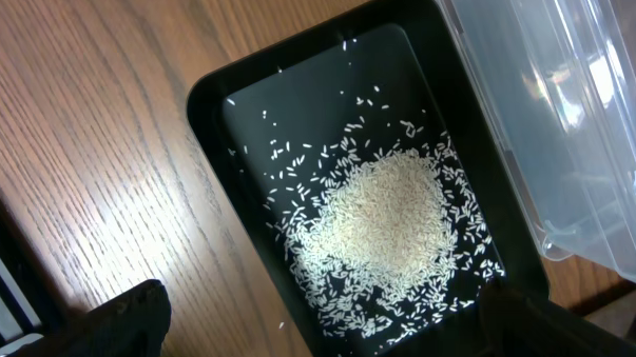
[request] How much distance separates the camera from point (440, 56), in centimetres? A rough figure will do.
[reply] 25 cm.
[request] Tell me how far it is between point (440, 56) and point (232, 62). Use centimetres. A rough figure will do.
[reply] Somewhere around 15 cm.
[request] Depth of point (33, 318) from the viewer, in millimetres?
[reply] 239 mm.
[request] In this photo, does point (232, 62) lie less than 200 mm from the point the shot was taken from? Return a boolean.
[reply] false
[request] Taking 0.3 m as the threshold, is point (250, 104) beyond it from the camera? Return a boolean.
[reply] false
